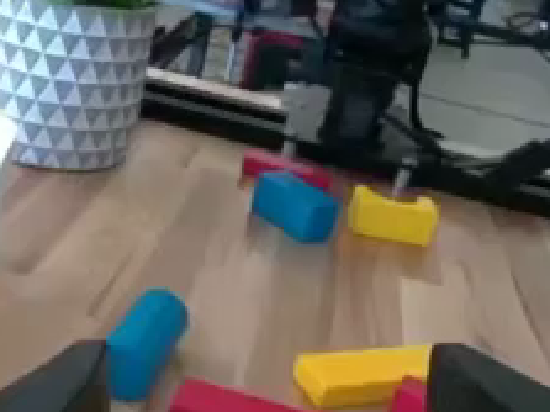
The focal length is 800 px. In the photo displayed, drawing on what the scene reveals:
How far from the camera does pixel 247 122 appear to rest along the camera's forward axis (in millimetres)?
774

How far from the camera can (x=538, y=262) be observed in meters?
0.654

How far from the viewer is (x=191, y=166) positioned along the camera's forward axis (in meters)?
0.680

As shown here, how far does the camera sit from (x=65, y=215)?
21.15 inches

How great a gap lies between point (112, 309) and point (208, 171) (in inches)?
9.82

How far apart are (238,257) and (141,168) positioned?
151 millimetres

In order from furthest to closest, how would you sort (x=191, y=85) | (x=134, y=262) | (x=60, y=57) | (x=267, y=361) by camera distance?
(x=191, y=85) → (x=60, y=57) → (x=134, y=262) → (x=267, y=361)

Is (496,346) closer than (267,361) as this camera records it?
No

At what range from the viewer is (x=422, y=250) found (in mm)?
622

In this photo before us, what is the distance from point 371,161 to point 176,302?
1.242ft

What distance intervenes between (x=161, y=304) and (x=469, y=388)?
12.65 inches

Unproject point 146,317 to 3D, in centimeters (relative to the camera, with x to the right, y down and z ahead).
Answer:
(-6.4, 5.5, 39.0)

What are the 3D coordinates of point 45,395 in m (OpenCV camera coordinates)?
(-0.025, 0.020, 0.083)

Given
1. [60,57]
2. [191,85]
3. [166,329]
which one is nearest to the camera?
[166,329]

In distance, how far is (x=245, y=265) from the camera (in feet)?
1.750

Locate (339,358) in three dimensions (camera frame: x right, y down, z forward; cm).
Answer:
(3.3, 8.1, 42.3)

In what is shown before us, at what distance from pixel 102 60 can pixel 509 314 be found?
0.338m

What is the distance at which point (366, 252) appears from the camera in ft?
1.965

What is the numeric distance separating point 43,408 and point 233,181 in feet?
1.926

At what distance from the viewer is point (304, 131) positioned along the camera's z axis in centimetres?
76.2

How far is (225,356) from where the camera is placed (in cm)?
43.1

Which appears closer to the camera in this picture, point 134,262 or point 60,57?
point 134,262
